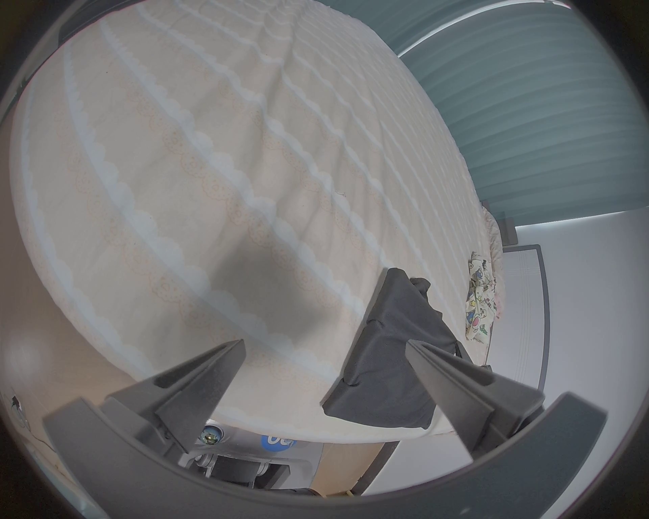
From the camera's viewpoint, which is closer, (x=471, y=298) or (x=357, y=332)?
(x=357, y=332)

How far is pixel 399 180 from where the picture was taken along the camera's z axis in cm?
27.3

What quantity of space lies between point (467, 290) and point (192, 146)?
741mm

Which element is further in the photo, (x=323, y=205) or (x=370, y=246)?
(x=370, y=246)

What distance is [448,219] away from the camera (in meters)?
0.418

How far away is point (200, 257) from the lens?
0.353 feet

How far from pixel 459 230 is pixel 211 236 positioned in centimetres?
64.3

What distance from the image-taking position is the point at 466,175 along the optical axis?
78.9 cm

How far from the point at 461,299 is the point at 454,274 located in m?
0.112

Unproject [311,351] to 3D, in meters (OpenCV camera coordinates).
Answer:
(-0.012, 0.084, 0.151)

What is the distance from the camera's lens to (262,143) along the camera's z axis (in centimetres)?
13.9

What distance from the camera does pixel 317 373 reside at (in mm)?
152

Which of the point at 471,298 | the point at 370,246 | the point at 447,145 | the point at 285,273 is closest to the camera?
the point at 285,273

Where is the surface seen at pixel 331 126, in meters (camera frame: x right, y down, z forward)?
(0.009, -0.170, 0.191)

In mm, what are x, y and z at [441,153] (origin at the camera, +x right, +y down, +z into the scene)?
(423, -384, 498)

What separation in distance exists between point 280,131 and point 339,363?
0.807 ft

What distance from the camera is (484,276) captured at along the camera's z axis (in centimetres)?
51.2

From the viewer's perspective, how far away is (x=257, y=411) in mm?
116

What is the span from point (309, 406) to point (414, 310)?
0.563 feet

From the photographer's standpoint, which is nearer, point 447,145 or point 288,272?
point 288,272

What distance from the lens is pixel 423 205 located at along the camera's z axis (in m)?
0.318

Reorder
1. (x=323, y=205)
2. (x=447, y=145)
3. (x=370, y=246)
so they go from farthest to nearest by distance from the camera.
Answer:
(x=447, y=145)
(x=370, y=246)
(x=323, y=205)

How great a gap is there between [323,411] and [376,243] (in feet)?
0.650
